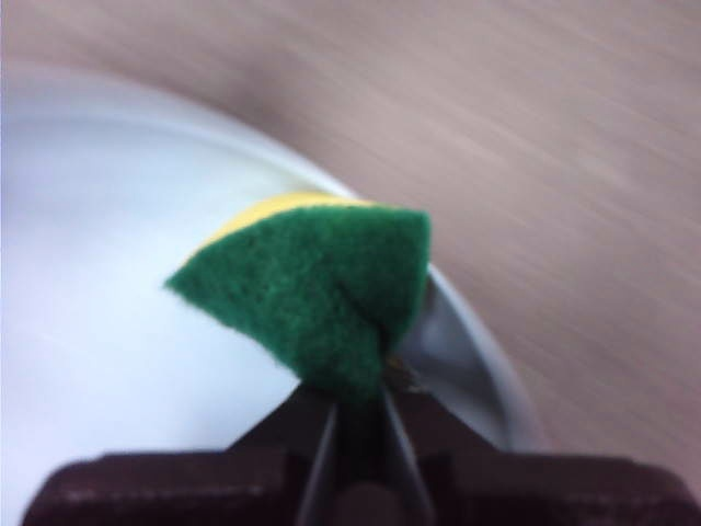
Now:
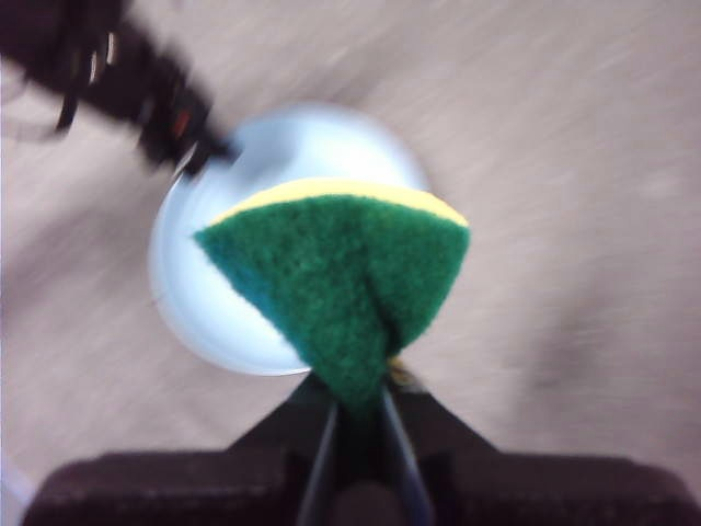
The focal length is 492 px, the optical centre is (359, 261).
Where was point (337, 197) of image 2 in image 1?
moved
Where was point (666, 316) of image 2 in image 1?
[619, 346]
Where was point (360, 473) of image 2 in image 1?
on the gripper
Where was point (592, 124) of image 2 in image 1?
[534, 87]
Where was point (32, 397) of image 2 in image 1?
out of view
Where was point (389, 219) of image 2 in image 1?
moved
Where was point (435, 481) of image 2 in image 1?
on the gripper
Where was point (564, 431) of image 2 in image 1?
hidden
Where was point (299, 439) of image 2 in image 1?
on the gripper
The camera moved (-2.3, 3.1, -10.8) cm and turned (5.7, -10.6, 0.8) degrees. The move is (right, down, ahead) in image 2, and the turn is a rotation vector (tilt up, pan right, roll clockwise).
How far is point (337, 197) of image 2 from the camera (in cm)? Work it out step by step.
Same point in image 1: it moved, so can't triangulate
Depth ≈ 9.6 cm
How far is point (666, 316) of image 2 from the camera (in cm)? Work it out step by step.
Same point in image 1: (619, 346)
Lens distortion: small
Corrected for the turn = (619, 346) rotated by (-5.7, 10.6, -0.8) degrees = (760, 407)
Parallax in x = 760 - 666 = 94 px
Pixels from centre = 760 - 359 = 401 px
Depth = (focal length × move right - pixels from centre × move ahead) / parallax = (492 × (-2.3) - 401 × (-10.8)) / 94 = (-1131.6 - (-4330.8)) / 94 = 3199.2 / 94 = 34.0 cm
